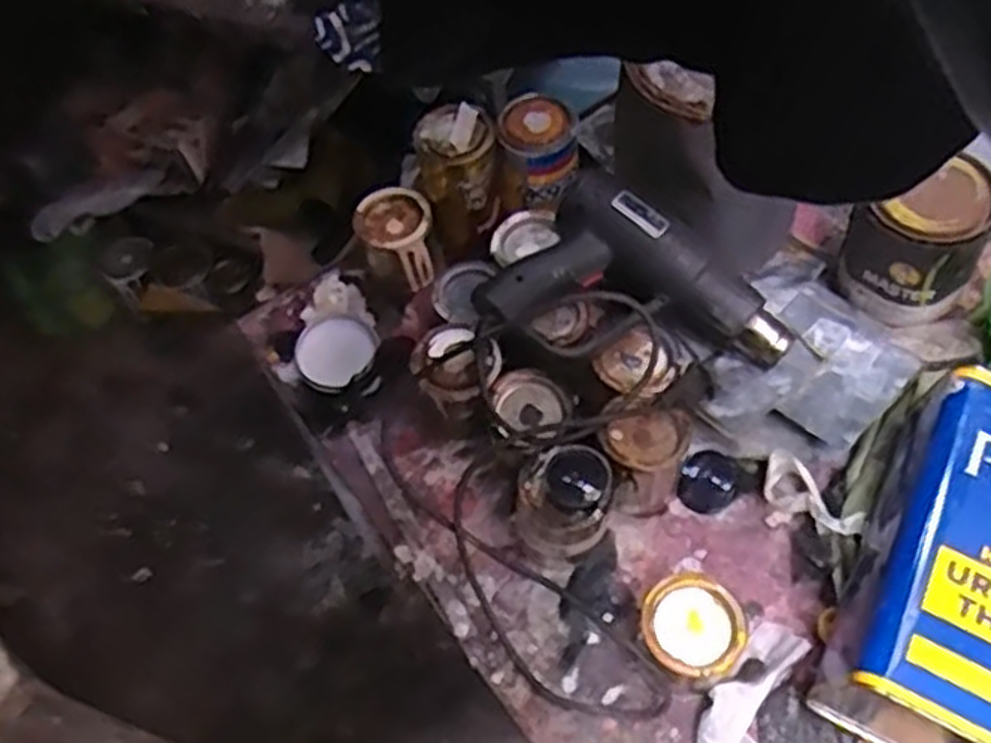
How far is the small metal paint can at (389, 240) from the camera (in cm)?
90.6
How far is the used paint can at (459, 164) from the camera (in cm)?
86.3
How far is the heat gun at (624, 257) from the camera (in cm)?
77.0
